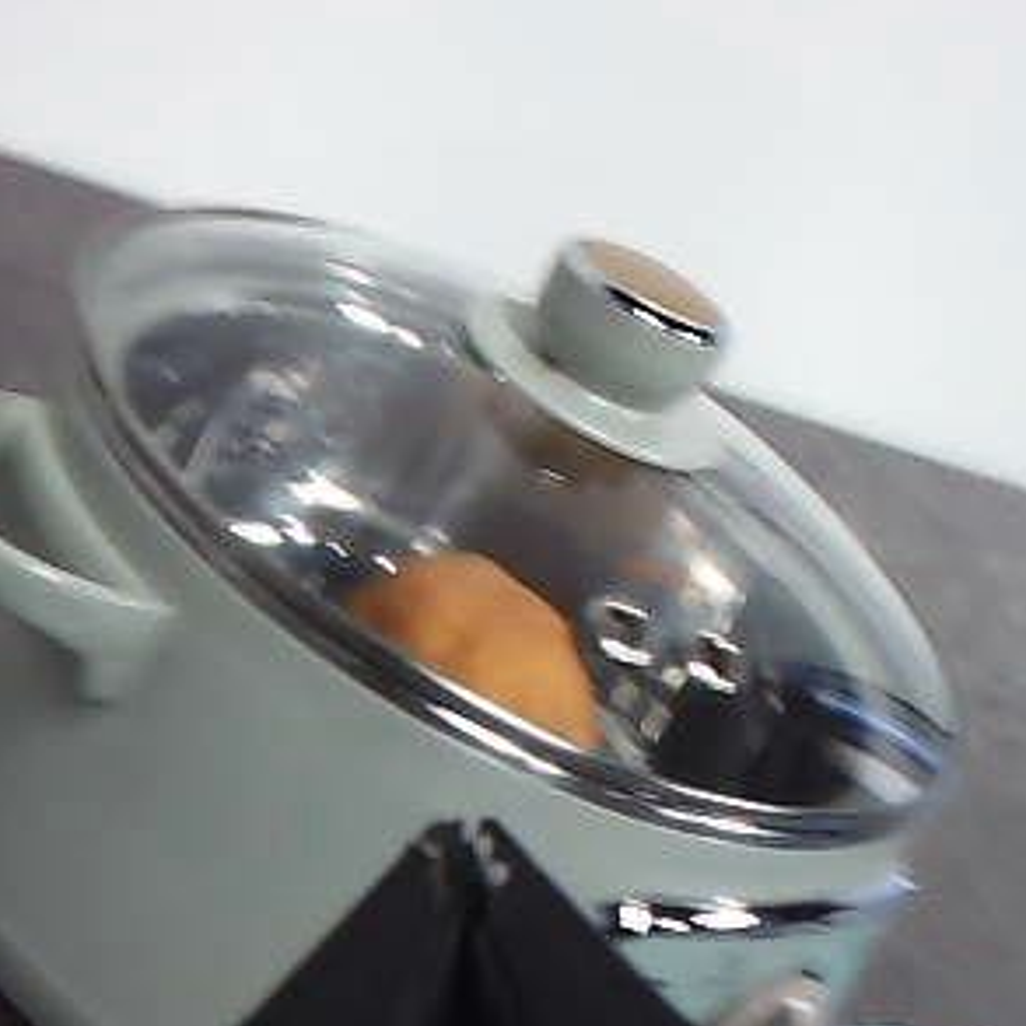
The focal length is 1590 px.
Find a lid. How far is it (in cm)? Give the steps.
Location: (513, 569)
Opposite edges: (140, 224), (941, 758)
Apparent size = √((941 - 140)² + (758 - 224)²) = 963 px
Actual size ≈ 23.5 cm
Depth = focal length · actual size / apparent size = 1590 · 23.5 / 963 = 38.8 cm
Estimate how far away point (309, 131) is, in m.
0.87
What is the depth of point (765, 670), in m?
0.45
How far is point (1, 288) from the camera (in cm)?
66.7
